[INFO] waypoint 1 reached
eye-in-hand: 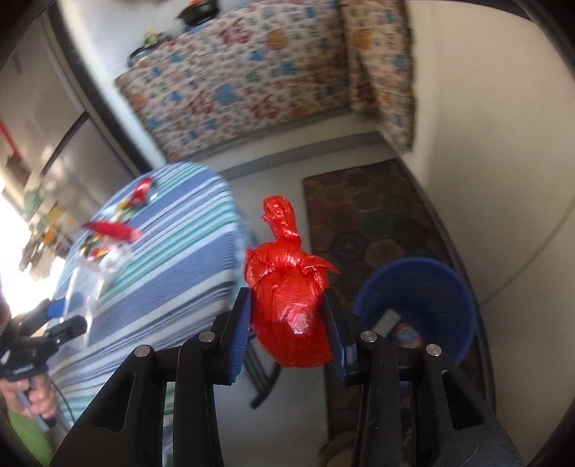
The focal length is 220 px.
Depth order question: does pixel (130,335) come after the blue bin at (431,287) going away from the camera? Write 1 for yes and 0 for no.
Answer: 0
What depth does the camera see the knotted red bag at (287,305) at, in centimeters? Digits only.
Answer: 10.0
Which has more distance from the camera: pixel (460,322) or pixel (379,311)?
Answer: pixel (379,311)
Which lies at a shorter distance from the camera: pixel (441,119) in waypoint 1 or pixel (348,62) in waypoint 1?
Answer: pixel (441,119) in waypoint 1
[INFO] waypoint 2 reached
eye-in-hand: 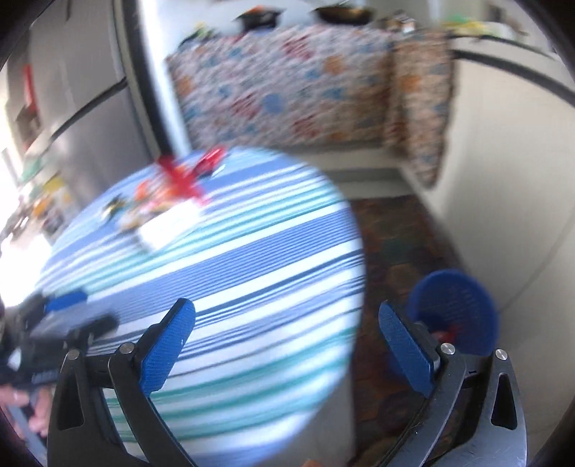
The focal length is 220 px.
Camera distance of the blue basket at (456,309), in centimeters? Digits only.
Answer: 44.6
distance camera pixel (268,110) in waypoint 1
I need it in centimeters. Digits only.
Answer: 83.0
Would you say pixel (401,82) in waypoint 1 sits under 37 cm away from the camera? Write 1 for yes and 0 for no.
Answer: 0
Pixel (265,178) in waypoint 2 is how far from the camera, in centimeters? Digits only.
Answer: 36.9
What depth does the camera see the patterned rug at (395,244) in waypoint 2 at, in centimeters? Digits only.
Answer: 82.8
